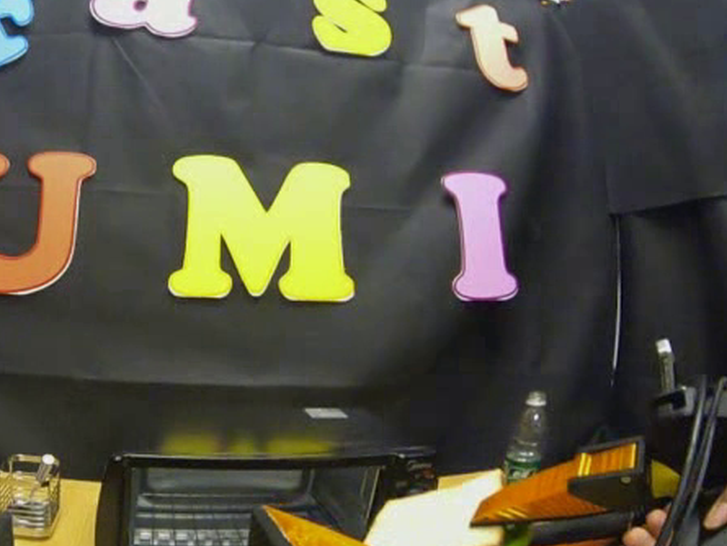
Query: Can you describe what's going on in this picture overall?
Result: Large colorful letters are fixed to a black fabric backdrop, with a black oven and a plastic bottle in front of it. At the bottom, a gripper with orange fingers reaches in beside a pale, flat object, and part of a hand shows in the lower right corner. A small wire holder sits at the lower left.
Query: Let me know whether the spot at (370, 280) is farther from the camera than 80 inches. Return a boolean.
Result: False
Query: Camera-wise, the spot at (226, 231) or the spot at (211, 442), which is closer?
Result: The spot at (211, 442).
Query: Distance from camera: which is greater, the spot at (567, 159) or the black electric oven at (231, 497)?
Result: The spot at (567, 159).
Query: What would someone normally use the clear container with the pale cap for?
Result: It is a bottle, normally used for holding a drink such as water.
